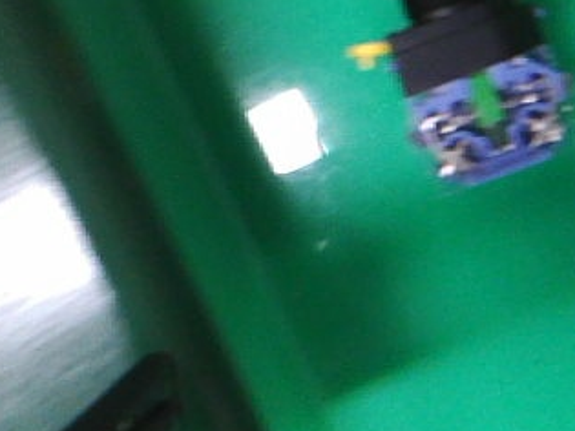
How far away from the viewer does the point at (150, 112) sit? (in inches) 7.9 inches
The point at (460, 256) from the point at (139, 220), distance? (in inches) 3.1 inches
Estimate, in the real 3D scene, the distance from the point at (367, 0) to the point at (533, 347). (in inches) 3.7 inches
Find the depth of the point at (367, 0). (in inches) 8.1 inches
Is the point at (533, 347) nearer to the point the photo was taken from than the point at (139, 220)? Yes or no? no
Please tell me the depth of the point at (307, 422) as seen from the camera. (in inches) 8.7 inches
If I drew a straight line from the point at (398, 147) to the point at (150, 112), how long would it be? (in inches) 2.3 inches
